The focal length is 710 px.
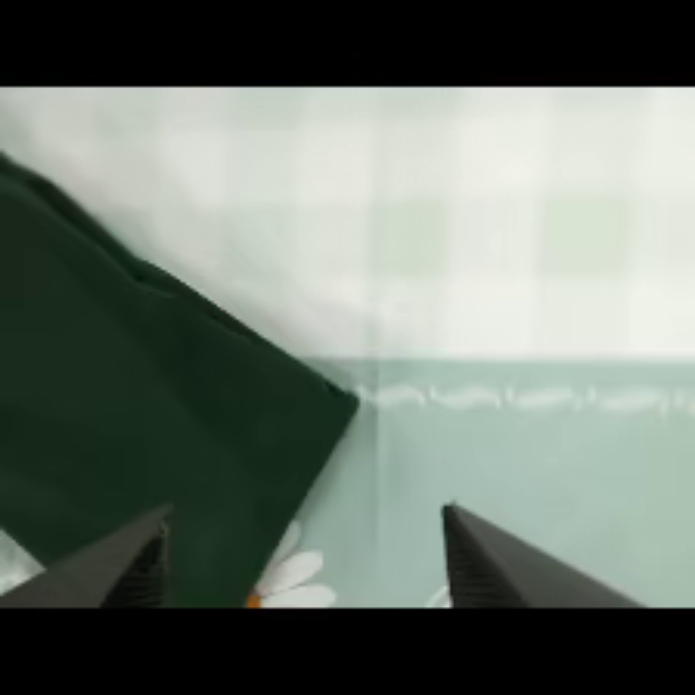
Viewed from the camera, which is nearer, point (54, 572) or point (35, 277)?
point (54, 572)

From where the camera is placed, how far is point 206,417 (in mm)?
369

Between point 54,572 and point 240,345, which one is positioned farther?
point 240,345

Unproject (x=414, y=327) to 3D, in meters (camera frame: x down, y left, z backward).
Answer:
(-0.028, -0.054, -0.341)

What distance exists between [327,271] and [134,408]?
0.125 m

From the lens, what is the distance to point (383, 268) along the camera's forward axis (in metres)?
0.345

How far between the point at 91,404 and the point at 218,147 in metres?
0.153

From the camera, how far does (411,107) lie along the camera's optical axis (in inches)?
13.31

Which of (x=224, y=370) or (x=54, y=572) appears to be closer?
(x=54, y=572)

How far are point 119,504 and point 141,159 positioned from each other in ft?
0.617

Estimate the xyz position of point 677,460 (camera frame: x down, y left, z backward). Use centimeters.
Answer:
(3.2, -15.9, -30.2)

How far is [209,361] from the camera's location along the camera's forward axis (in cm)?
36.6

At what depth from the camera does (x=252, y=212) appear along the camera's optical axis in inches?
14.46

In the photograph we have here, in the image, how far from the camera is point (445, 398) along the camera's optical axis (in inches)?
13.25

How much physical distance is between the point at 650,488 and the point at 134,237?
28.5 cm

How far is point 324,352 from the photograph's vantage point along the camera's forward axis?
35.7 cm

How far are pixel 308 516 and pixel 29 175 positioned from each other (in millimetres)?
247

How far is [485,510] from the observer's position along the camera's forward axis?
33.5cm

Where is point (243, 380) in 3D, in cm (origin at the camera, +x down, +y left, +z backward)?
(-0.3, 3.0, -36.2)

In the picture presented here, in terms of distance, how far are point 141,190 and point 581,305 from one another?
0.235m

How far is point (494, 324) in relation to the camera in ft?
1.076
